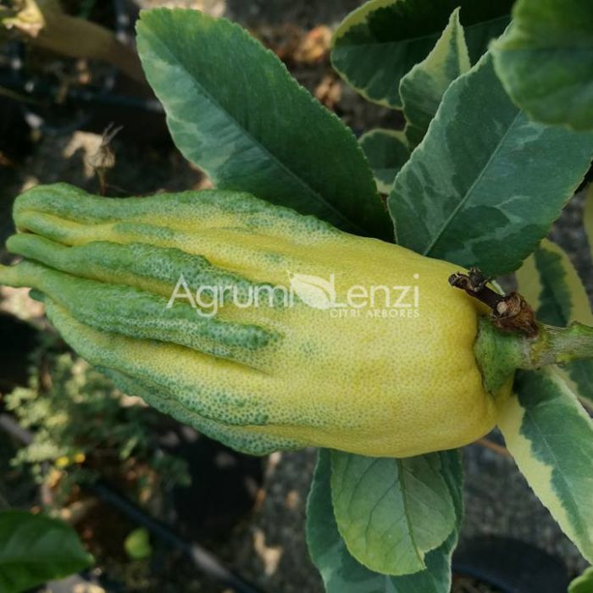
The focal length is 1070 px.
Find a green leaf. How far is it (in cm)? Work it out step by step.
Position in the image: (254, 120)
Edge pixels: (140, 21), (389, 237)
Apparent span = √((389 - 140)² + (237 - 21)²) = 330 px
Real span ≈ 9.8 cm
Depth = focal length × real span / apparent span = 1070 × 9.8 / 330 = 31.8 cm
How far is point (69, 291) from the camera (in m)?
0.30
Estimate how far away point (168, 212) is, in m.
0.30
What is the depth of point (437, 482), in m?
0.33
